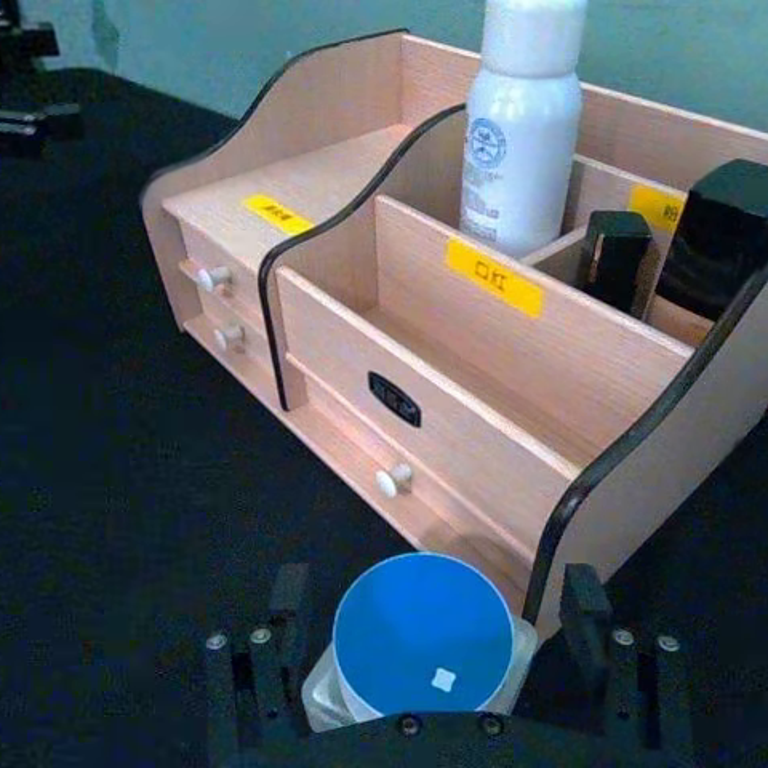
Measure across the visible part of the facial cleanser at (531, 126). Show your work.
Actual size ~ 4.2 cm
Edge pixels: (466, 121), (577, 130)
Size in the image = sqrt((577 - 466)**2 + (130 - 121)**2) = 111 px
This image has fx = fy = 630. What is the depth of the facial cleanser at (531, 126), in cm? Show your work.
Depth = focal length * actual size / size in the image = 630 * 4.2 / 111 = 23.8 cm
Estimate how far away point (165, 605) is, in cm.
25.3
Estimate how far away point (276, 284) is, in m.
0.274
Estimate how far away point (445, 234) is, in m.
0.263
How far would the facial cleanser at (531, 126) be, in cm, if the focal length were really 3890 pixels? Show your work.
Depth = focal length * actual size / size in the image = 3890 * 4.2 / 111 = 147.2 cm
